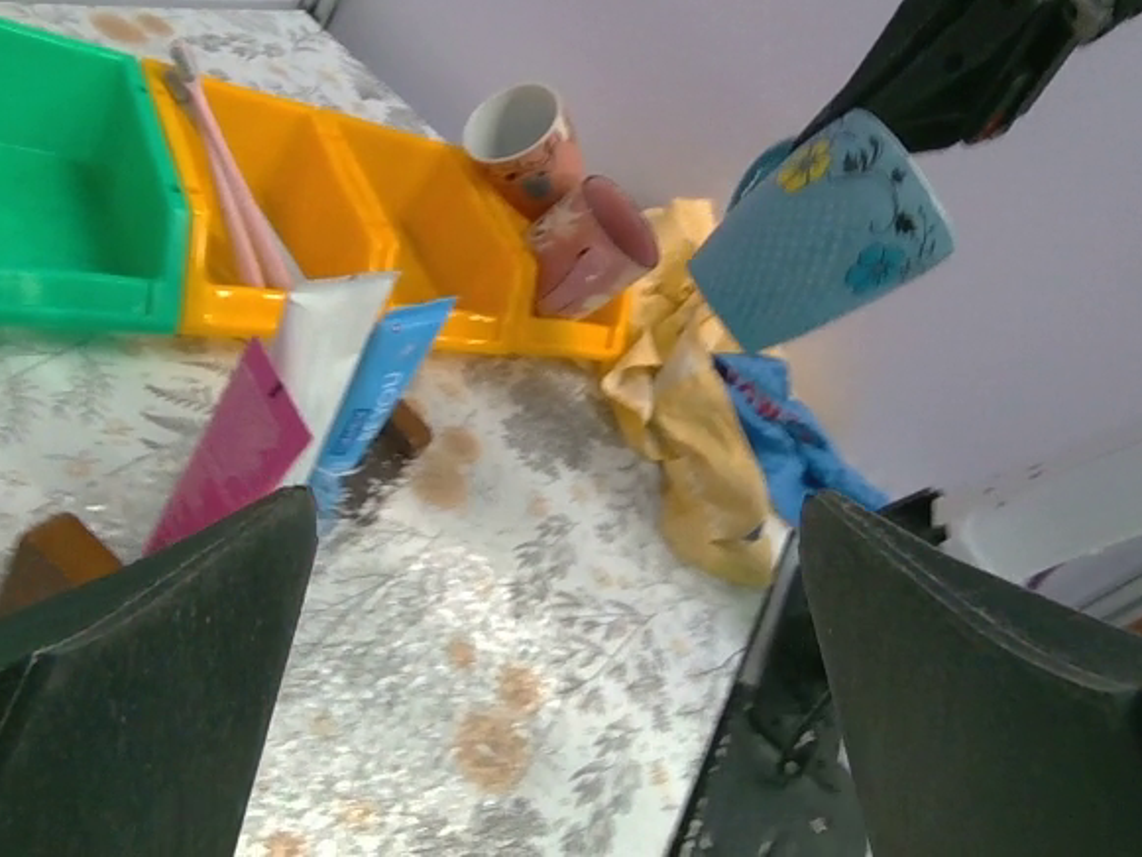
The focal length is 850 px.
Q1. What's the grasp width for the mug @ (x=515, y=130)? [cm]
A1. 7.5 cm

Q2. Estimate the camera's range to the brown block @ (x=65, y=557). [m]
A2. 0.288 m

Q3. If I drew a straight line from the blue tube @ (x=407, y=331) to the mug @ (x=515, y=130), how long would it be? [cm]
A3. 35.3 cm

